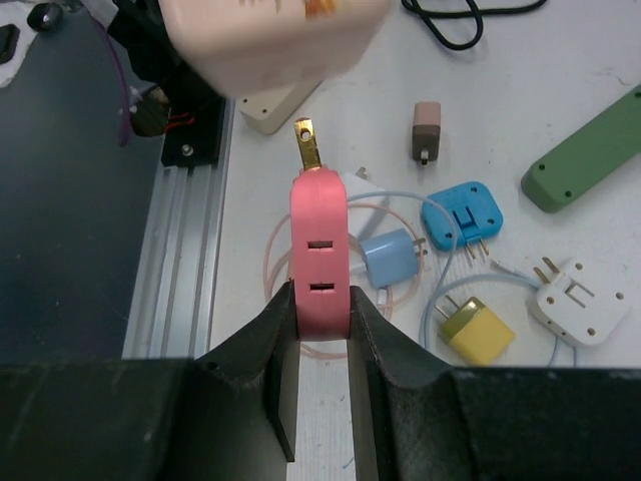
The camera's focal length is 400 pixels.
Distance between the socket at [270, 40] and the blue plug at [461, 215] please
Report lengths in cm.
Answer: 30.1 centimetres
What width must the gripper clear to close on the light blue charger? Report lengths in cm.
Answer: 4.5 centimetres
